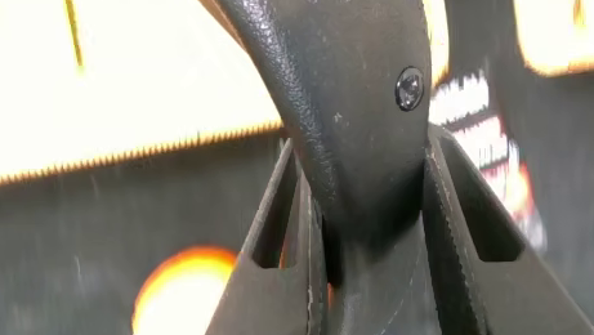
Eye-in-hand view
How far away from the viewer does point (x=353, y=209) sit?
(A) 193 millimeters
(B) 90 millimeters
(B)
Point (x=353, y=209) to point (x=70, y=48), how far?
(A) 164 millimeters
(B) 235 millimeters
(B)
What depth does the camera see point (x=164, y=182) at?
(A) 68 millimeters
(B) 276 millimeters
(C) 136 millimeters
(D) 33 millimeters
(B)
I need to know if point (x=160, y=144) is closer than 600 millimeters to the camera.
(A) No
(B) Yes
(B)
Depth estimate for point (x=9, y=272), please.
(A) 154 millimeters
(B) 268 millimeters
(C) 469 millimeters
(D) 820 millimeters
(B)
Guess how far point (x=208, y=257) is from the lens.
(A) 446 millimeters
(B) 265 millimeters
(B)
